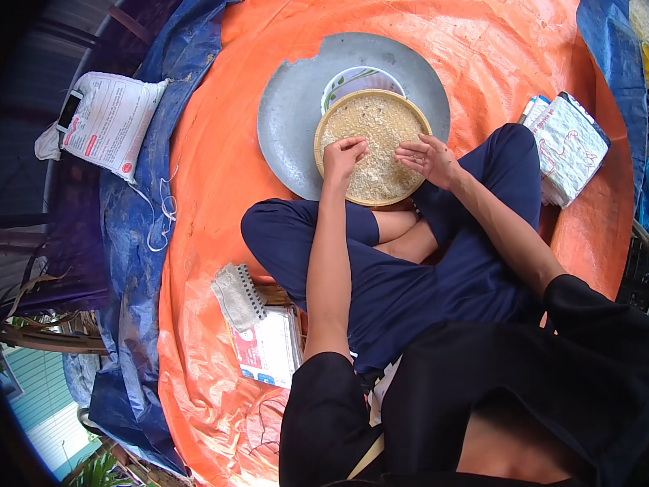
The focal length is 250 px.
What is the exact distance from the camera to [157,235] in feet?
2.530

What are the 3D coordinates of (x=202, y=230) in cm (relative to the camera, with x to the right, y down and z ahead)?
(-38.6, -3.8, 72.1)

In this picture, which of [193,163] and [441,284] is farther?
[193,163]

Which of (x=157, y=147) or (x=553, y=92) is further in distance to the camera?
(x=157, y=147)

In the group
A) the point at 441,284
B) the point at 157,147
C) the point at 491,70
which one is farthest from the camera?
the point at 157,147

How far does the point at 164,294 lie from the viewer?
2.577 feet

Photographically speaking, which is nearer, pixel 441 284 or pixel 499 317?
pixel 499 317

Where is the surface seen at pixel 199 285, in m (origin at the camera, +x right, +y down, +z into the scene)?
(-0.406, 0.135, 0.724)

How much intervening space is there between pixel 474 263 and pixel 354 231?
25.1cm

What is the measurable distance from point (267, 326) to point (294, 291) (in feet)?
0.712

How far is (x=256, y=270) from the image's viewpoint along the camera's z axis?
66.8 centimetres

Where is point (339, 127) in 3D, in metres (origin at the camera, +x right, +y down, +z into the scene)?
(0.029, -0.263, 0.525)

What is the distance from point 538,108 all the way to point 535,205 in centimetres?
33.4

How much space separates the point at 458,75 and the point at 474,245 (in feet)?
1.560

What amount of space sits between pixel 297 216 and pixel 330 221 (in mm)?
94

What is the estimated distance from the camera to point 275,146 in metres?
0.615

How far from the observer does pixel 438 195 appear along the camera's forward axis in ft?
1.703

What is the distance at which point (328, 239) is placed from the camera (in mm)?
422

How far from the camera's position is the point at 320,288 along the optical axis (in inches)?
15.64

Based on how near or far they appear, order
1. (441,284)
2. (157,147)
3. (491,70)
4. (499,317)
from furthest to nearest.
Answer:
(157,147), (491,70), (441,284), (499,317)

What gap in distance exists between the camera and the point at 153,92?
26.08 inches

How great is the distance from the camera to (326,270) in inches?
16.00

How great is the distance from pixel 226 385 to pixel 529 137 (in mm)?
1237
